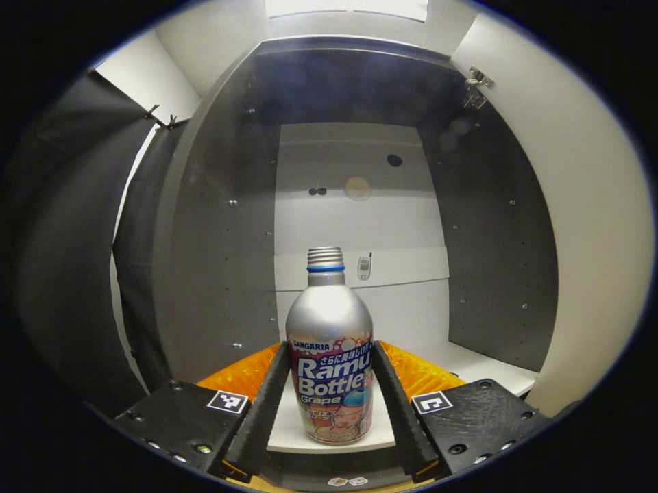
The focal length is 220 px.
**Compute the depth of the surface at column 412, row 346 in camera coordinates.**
0.373 m

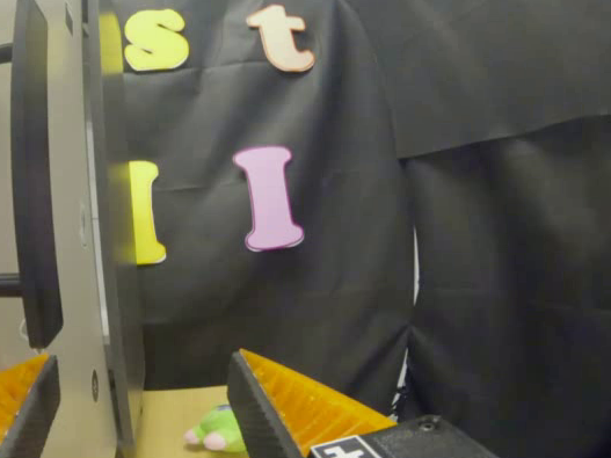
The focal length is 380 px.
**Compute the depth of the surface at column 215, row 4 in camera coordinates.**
0.940 m

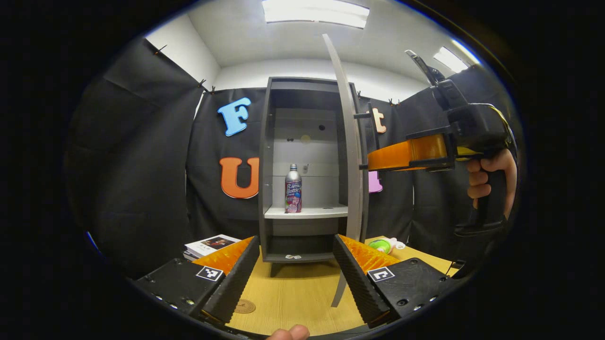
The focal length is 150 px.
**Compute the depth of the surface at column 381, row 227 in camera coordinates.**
0.986 m

